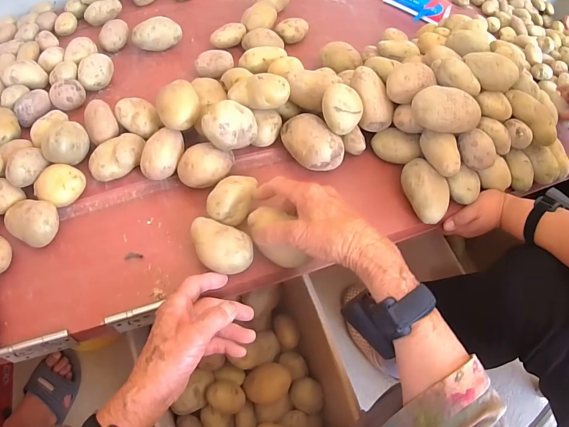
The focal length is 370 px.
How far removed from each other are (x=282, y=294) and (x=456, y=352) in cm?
41.8

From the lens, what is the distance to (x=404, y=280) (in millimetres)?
297

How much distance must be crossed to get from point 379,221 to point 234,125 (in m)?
0.218

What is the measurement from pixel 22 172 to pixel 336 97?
1.280 feet

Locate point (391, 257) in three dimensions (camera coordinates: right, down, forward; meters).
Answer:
(0.091, 0.036, 0.307)

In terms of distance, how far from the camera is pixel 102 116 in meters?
0.432

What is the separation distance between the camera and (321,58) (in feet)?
1.888

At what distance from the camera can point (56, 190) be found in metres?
0.381

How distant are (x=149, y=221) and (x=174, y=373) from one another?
0.203 meters

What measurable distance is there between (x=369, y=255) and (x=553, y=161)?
0.461 m

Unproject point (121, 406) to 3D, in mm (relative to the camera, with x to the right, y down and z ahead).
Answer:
(-129, 150, 244)

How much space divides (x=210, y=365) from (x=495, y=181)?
52.2cm

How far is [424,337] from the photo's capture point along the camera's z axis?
0.277m

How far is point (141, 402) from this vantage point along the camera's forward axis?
0.250 meters

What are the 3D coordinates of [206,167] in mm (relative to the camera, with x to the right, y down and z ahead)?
(-88, -53, 413)

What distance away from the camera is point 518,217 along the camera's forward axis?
1.481 feet

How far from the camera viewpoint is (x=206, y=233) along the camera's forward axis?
0.372 m

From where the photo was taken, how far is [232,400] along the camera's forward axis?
50.7 centimetres
